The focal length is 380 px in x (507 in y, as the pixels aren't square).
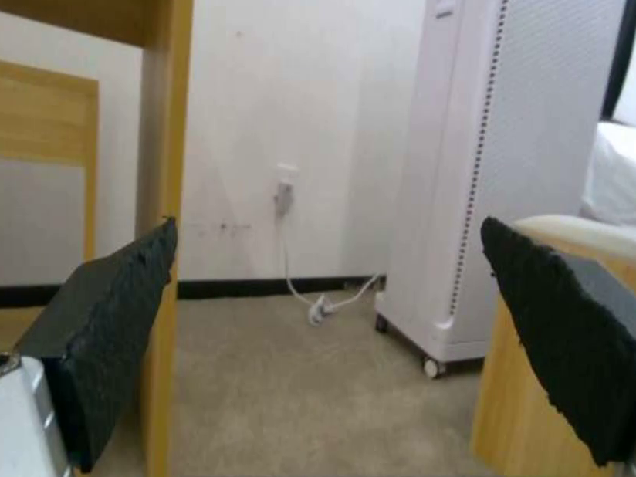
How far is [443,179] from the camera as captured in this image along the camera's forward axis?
1.073 m

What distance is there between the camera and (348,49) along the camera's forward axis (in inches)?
56.37

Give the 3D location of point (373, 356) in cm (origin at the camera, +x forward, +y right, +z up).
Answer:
(118.3, 17.2, -27.5)

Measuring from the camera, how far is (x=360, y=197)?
159.9 centimetres

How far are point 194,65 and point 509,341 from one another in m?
1.057

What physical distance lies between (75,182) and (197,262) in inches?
16.29

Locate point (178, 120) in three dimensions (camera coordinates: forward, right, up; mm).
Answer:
(516, -197, 125)

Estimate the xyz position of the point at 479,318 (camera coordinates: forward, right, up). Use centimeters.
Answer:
(111.1, 46.8, -17.4)

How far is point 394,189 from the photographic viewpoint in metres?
1.678

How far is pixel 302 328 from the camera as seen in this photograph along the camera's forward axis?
1.268 metres

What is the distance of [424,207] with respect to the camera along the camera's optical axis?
1.131m

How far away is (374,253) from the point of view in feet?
5.587

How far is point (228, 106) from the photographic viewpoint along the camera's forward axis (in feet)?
4.113

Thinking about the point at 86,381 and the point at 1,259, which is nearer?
the point at 86,381

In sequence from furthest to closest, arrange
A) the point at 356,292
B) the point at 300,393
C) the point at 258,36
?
the point at 356,292 → the point at 258,36 → the point at 300,393

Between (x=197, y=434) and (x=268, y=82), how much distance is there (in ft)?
2.967

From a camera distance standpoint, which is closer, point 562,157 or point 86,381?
point 86,381

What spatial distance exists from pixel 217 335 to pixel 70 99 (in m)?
0.722

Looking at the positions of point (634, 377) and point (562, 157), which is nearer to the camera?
point (634, 377)

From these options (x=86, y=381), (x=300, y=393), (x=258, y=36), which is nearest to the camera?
(x=86, y=381)

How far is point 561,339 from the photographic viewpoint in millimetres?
93

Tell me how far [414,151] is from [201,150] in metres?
0.692

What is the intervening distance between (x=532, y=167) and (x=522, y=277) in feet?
3.681
